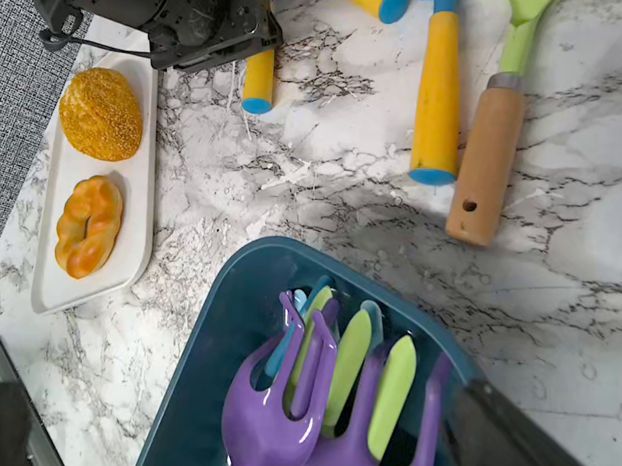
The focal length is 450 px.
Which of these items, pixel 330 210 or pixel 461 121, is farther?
pixel 330 210

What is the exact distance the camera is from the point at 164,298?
1.332ft

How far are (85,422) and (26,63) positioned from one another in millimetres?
559

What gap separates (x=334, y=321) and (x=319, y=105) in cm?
16.5

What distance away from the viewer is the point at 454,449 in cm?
24.2

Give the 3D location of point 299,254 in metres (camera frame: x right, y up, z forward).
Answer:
(-0.008, -0.010, 0.255)

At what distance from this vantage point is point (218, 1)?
0.271 m

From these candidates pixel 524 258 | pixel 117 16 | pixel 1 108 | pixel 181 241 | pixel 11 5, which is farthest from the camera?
pixel 1 108

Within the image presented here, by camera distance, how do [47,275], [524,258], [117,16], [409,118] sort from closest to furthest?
[117,16] < [524,258] < [409,118] < [47,275]

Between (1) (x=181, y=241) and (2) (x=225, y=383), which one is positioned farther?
(1) (x=181, y=241)

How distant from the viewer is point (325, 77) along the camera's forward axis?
0.356 metres

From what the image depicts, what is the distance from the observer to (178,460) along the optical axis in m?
0.299

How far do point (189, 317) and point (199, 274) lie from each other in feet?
0.112

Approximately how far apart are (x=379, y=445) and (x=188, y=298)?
0.200m

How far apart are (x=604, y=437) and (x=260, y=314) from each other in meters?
0.178

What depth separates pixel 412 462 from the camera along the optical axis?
249 mm

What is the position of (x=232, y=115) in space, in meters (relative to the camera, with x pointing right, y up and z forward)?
(-0.074, 0.104, 0.407)

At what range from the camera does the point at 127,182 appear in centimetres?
47.6

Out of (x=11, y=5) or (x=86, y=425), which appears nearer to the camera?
(x=86, y=425)

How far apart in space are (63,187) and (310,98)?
38.9cm

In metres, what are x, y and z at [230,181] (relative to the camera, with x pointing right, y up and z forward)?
(-0.073, 0.043, 0.390)

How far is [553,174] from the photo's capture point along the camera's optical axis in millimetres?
258

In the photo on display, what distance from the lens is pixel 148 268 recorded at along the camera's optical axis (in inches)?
16.83
